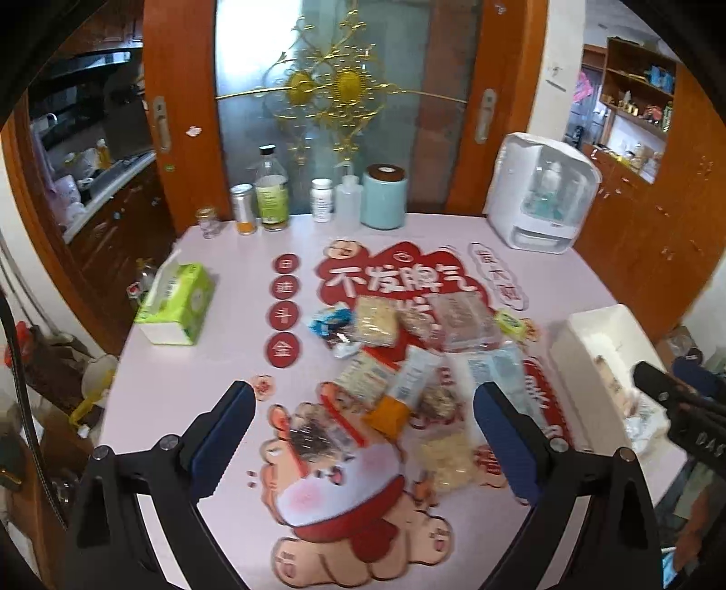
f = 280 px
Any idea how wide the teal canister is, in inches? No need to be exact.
4 inches

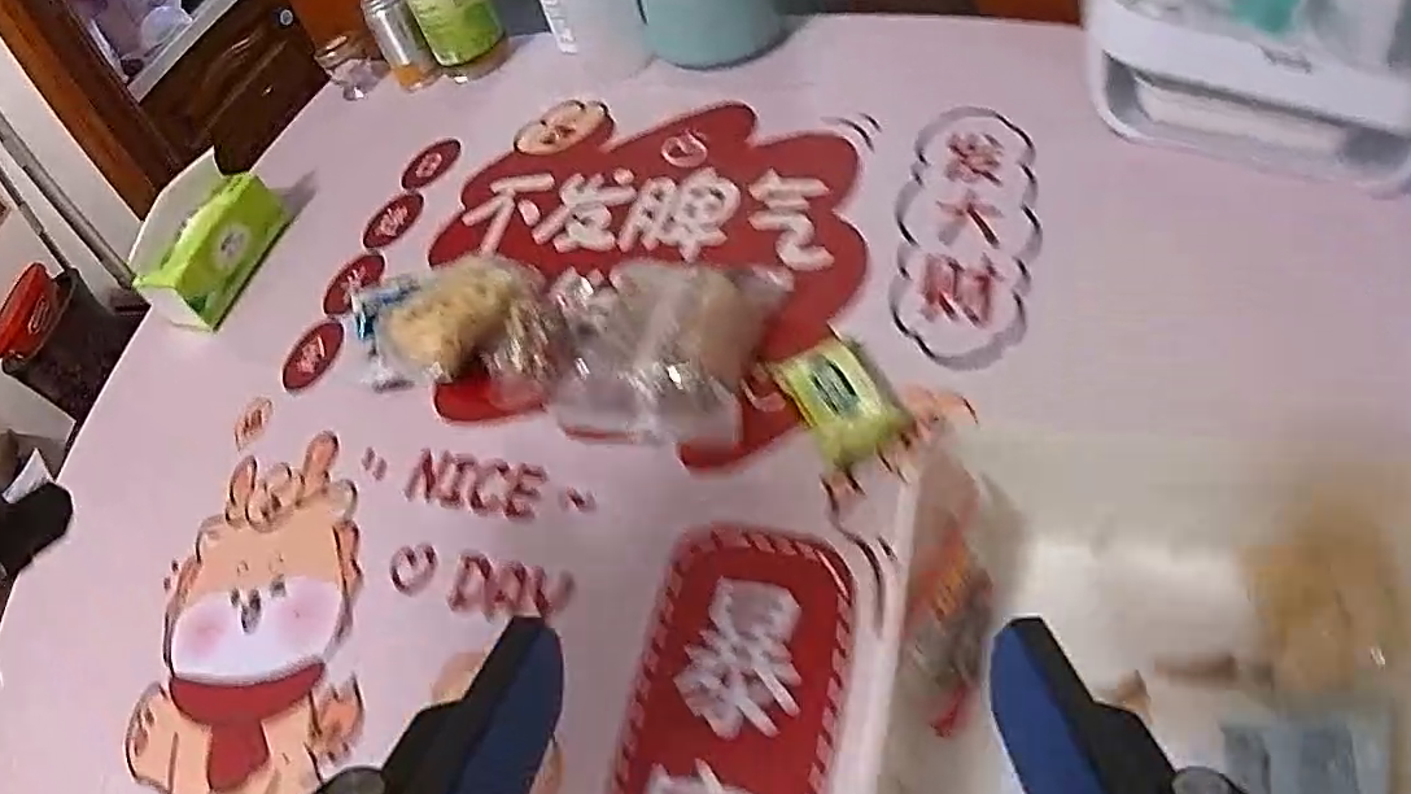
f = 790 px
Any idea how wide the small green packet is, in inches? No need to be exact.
2 inches

